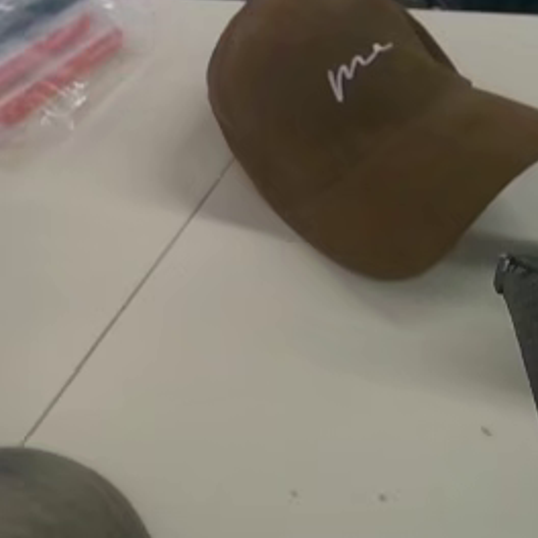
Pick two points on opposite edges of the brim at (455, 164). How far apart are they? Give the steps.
True size: about 12.6 cm
Edges: (325, 254), (536, 110)
Size in the image = sqrt((536 - 325)^2 + (254 - 110)^2) = 255 px
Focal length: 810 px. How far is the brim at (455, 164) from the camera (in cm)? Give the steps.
Depth = focal length * true size / size in the image = 810 * 12.6 / 255 = 40.0 cm
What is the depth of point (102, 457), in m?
0.354
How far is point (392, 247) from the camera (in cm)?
39.6
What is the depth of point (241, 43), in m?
0.486
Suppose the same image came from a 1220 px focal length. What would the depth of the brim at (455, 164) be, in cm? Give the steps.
Depth = focal length * true size / size in the image = 1220 * 12.6 / 255 = 60.3 cm
